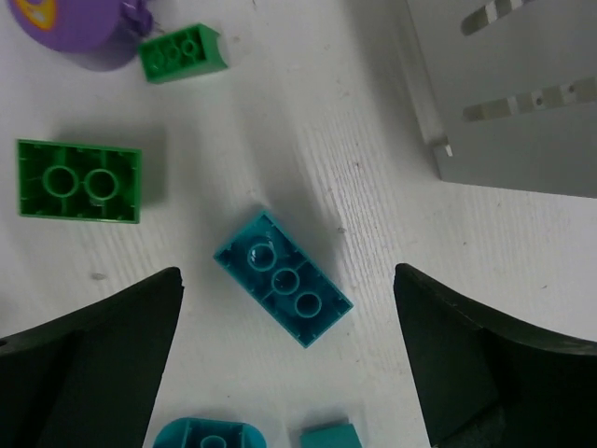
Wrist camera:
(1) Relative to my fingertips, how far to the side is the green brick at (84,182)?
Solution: I'd say 3.3 inches to the left.
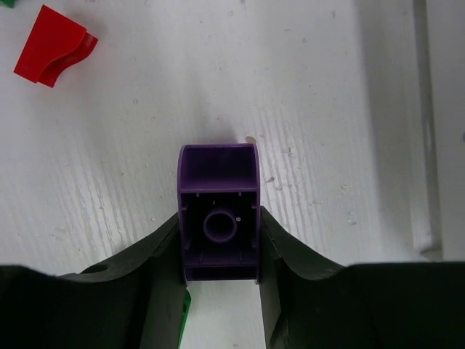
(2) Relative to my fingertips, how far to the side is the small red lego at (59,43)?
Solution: I'd say 2.8 inches to the left.
